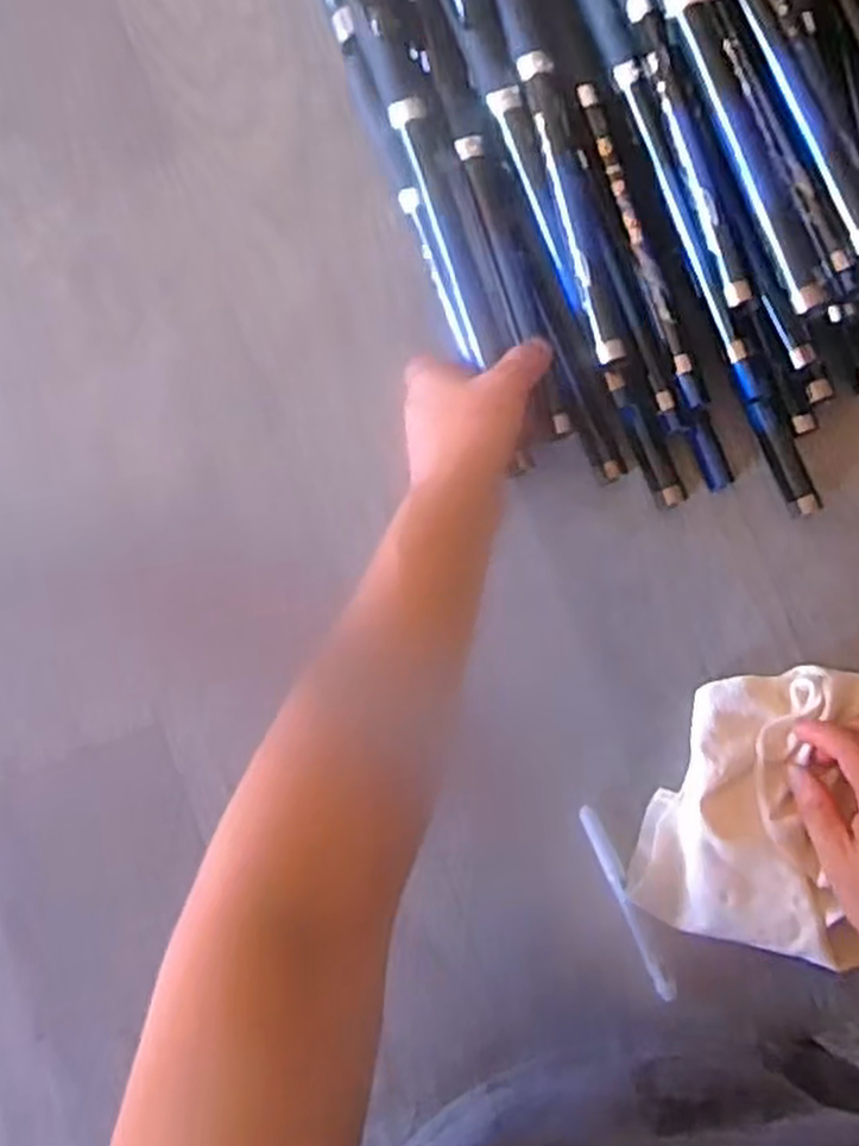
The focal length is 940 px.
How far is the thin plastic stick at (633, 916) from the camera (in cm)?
54.9
